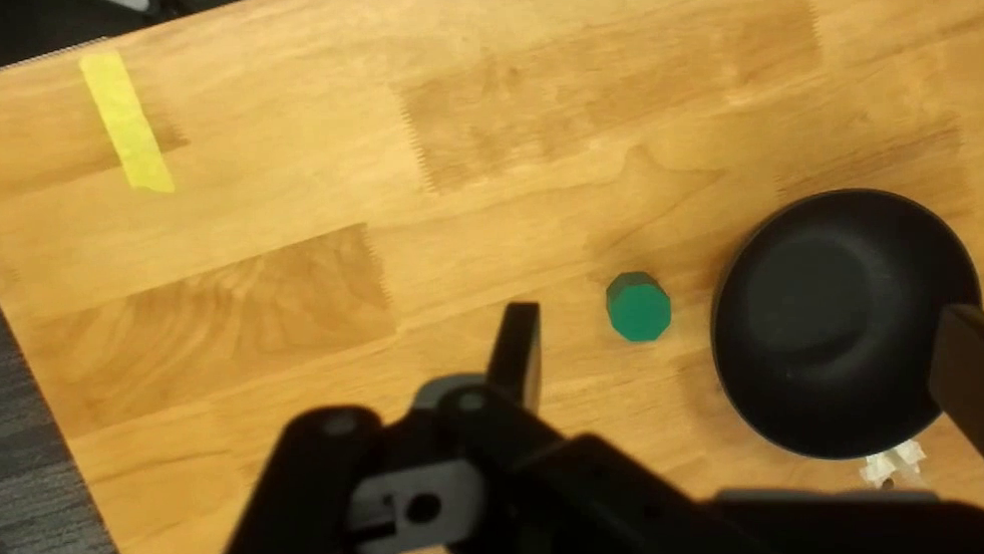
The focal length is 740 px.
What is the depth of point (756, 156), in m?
0.493
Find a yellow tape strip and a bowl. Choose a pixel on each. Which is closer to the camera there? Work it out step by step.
Yellow tape strip: at (127, 122), depth ≈ 46.2 cm
Bowl: at (842, 320), depth ≈ 51.2 cm
Comparison: 46.2 < 51.2
Closer: yellow tape strip
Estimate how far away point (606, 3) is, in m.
0.470
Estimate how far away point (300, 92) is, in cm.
46.7
